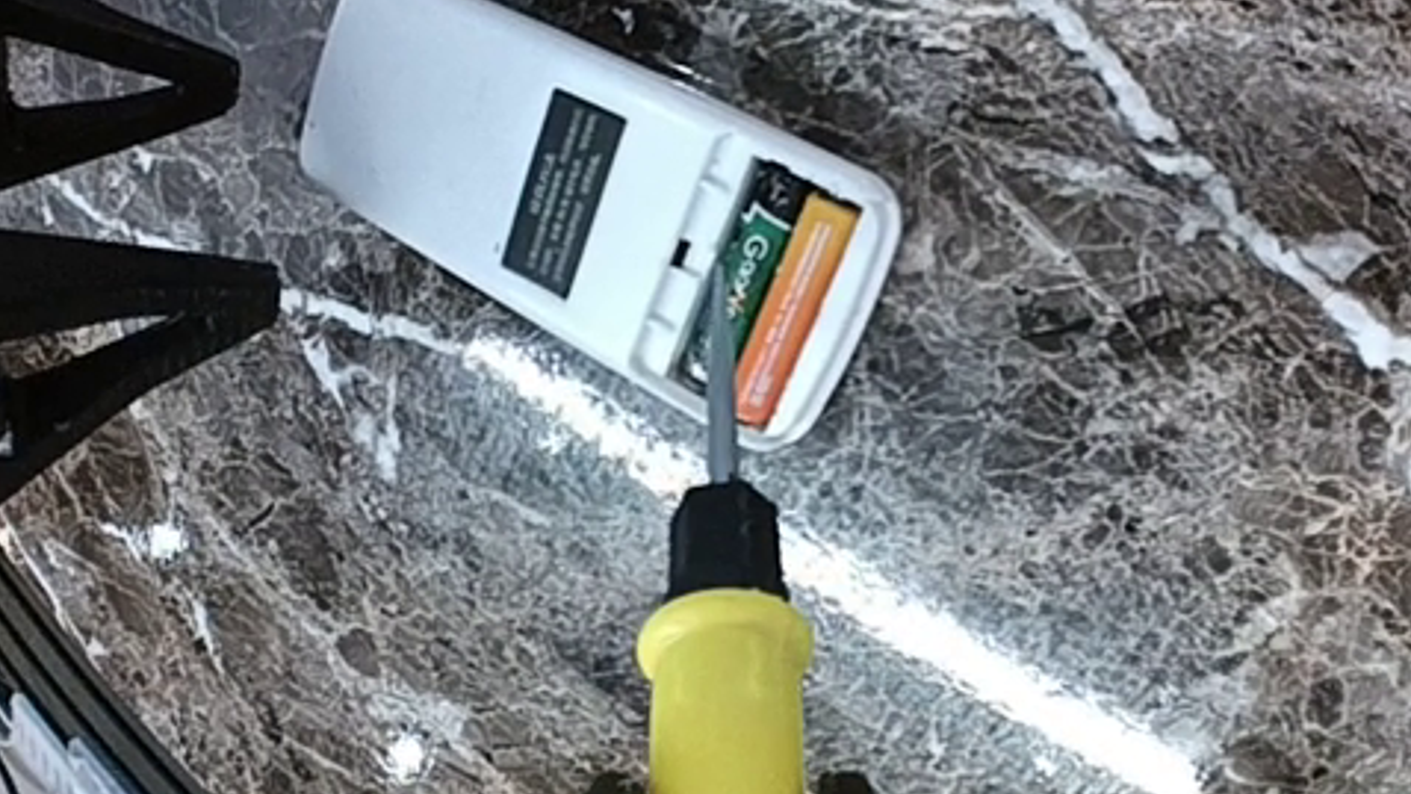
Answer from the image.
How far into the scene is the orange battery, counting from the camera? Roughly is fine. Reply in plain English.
The camera is separated from the orange battery by 173 mm.

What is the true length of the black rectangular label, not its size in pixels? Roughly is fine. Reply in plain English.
Tip to tip, the black rectangular label measures about 35 mm.

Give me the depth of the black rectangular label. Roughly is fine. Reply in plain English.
The photo places the black rectangular label at a depth of 185 mm.

